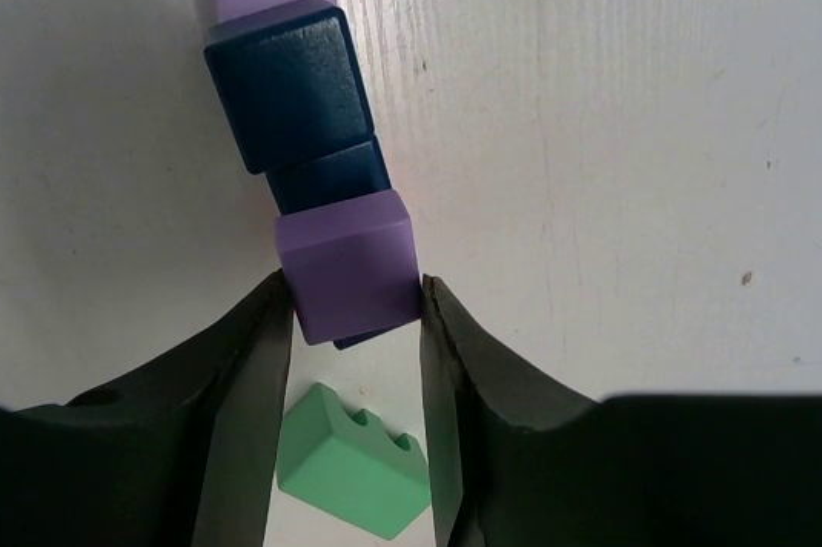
**Question:** Sorting objects by depth in ascending order, with depth measured from the camera, which comes first, the purple block at (346, 251) or the green block at (340, 461)?
**Answer:** The purple block.

**Question:** If the purple block at (346, 251) and the green block at (340, 461) were lined up directly in front of the lens without changing how far each is from it, which would be at least partly hidden, the green block at (340, 461) or the purple block at (346, 251)?
**Answer:** The green block.

**Question:** If you scatter-plot the objects' pixel coordinates on matplotlib's default y-up axes without inverting them, which of the purple block at (346, 251) or the green block at (340, 461) is plotted higher?
**Answer:** The green block.

